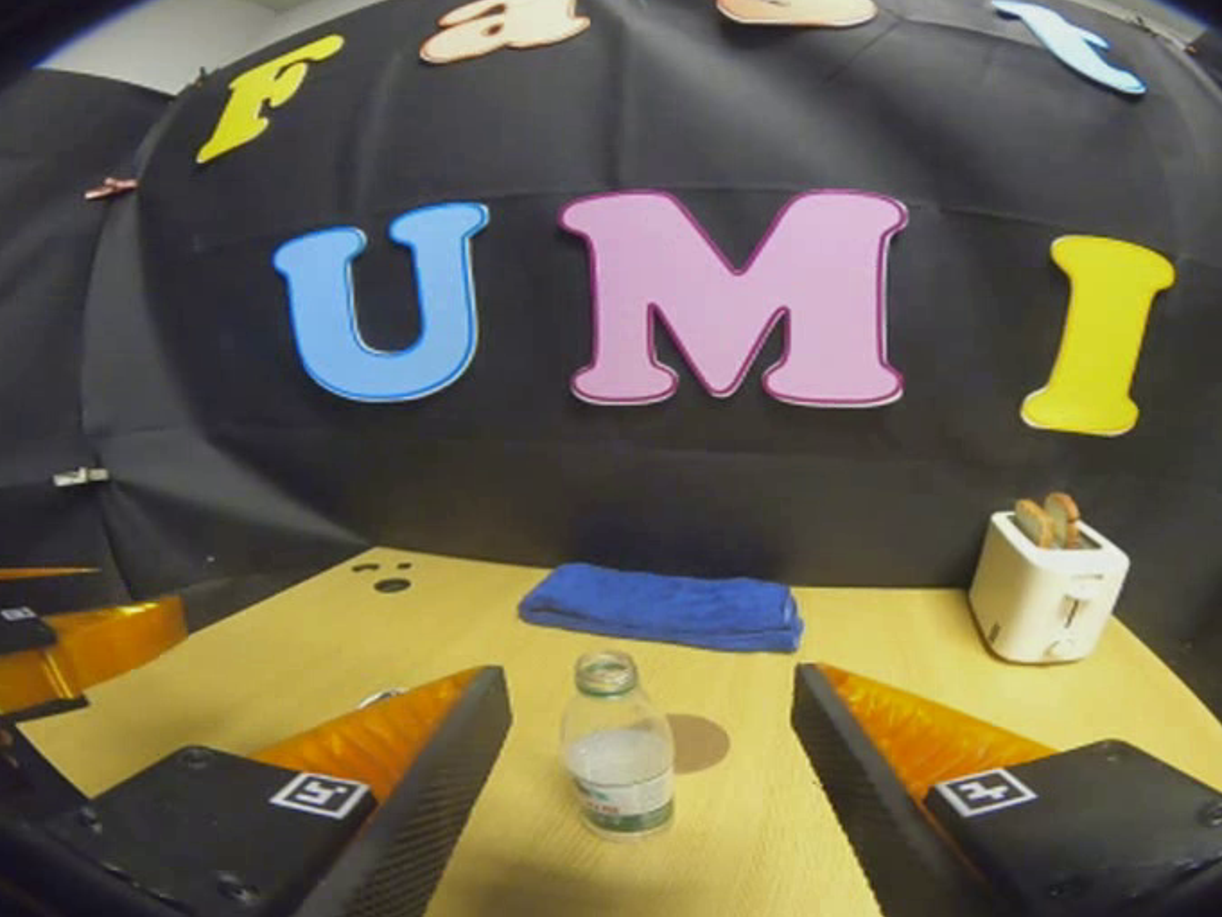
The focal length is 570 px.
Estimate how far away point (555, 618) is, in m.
0.641
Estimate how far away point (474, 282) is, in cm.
61.2
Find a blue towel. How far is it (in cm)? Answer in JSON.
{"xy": [627, 603], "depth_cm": 66.6}
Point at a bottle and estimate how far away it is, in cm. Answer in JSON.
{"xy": [612, 725], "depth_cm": 26.5}
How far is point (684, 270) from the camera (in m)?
0.574
